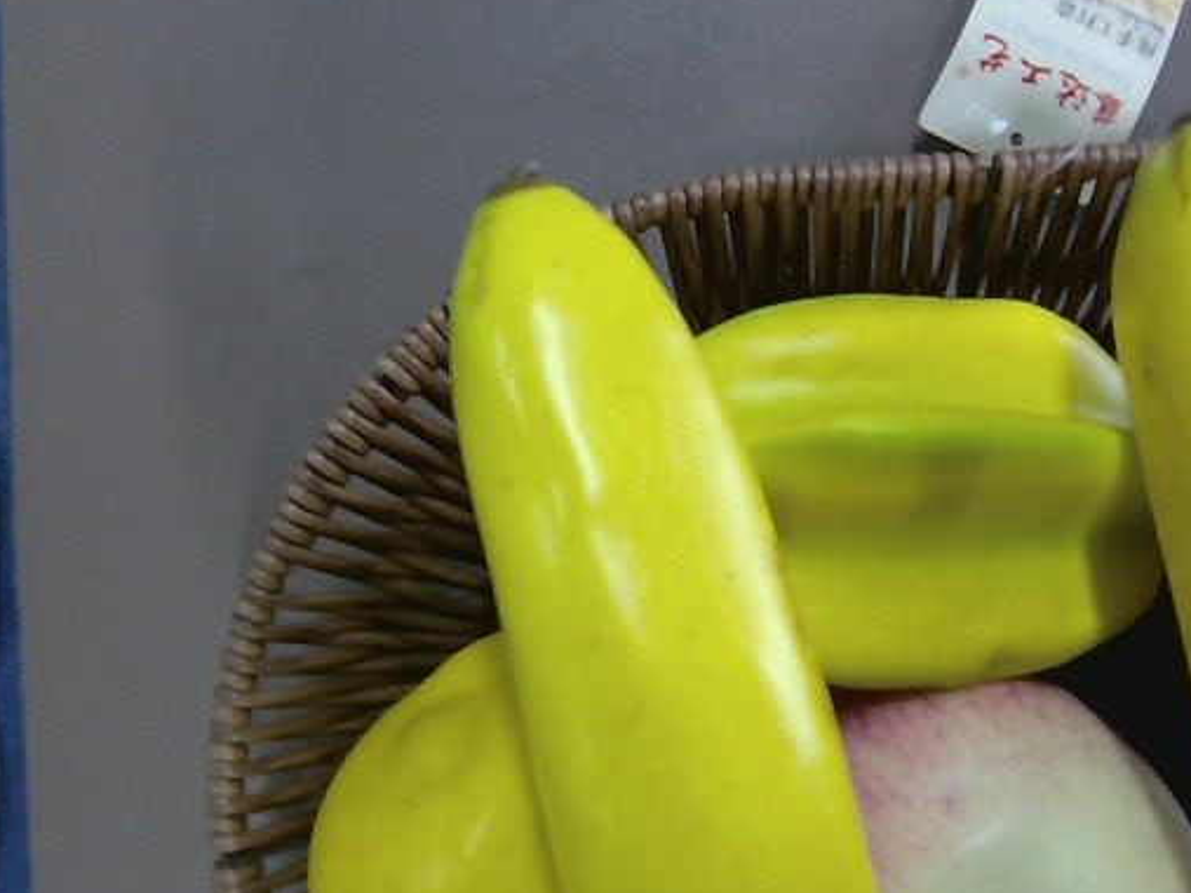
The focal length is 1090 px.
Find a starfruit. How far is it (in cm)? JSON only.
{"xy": [952, 478], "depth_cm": 17.2}
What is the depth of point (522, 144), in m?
0.243
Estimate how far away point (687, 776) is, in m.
0.132
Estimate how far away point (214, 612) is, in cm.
24.0
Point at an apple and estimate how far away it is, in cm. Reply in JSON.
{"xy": [1023, 875], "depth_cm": 16.1}
